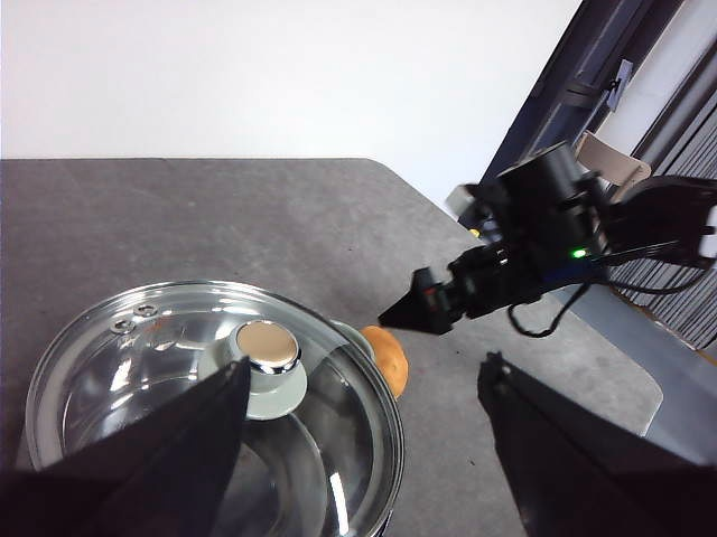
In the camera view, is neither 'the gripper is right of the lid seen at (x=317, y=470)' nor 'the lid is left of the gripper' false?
yes

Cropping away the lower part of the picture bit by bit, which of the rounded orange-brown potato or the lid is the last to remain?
the rounded orange-brown potato

